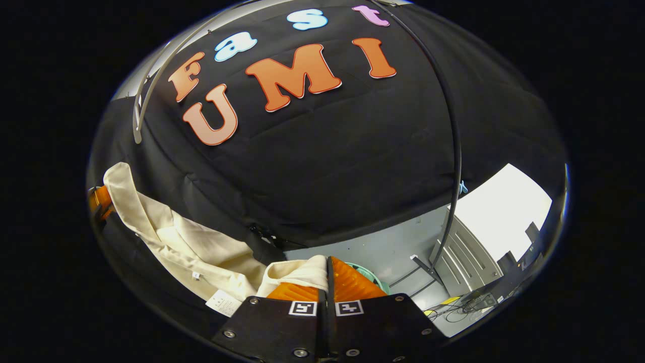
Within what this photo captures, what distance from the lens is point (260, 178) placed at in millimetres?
814

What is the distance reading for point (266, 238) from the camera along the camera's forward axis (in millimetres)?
990

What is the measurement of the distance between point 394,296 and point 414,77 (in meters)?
0.974

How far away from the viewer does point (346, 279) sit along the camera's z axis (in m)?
0.097

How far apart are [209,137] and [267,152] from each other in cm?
35.1

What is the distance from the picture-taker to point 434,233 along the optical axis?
867 millimetres

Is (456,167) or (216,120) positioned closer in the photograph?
(456,167)

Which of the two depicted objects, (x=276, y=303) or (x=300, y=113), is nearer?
(x=276, y=303)

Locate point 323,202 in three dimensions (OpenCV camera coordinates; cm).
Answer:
(-0.6, 11.4, 92.3)

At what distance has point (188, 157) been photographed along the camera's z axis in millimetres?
627

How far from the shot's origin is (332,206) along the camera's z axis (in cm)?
94.1

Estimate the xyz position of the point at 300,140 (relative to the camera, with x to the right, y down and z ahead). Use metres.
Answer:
(-0.115, -0.239, 0.731)

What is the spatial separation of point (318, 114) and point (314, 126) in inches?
2.78

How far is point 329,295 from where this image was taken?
0.079 m

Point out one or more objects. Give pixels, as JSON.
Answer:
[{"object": "small white tag", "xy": [221, 302]}]

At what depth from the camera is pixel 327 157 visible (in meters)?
0.785

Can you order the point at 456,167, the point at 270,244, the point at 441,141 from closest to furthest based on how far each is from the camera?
the point at 456,167 < the point at 441,141 < the point at 270,244

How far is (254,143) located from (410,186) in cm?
94.9
